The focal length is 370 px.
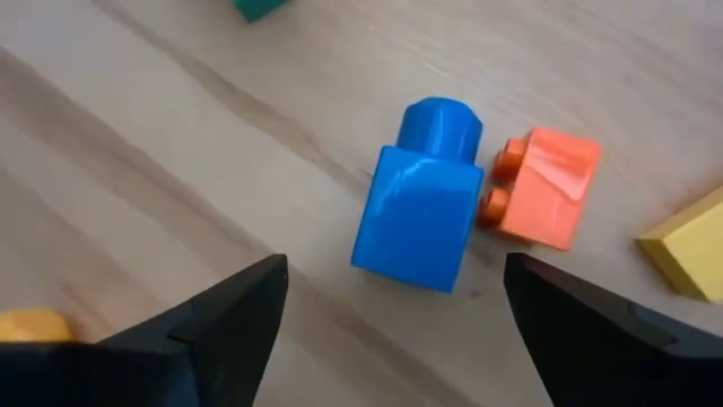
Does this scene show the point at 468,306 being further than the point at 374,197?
Yes

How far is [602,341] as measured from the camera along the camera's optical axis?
6.9 centimetres

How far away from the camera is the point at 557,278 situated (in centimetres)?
8.6

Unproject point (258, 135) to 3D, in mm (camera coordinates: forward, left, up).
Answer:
(152, 44, 29)

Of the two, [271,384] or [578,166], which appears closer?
[578,166]

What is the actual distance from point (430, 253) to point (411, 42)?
0.288ft

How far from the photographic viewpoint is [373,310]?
0.460 feet

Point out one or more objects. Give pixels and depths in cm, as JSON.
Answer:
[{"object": "yellow block", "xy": [688, 254], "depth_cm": 11.2}, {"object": "orange block", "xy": [542, 187], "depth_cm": 10.5}]

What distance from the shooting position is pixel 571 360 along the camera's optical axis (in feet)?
0.26

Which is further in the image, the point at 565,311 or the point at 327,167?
the point at 327,167

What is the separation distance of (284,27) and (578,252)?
0.14 meters

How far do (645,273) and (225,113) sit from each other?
0.562 ft

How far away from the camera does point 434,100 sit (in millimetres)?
111

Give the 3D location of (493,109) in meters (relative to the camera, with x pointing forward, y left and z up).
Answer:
(0.137, -0.048, 0.036)

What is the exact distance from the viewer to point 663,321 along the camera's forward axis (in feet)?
0.21

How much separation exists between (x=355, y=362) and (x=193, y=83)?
0.14 m

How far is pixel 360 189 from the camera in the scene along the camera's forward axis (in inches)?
5.66

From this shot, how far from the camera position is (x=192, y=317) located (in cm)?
6.8
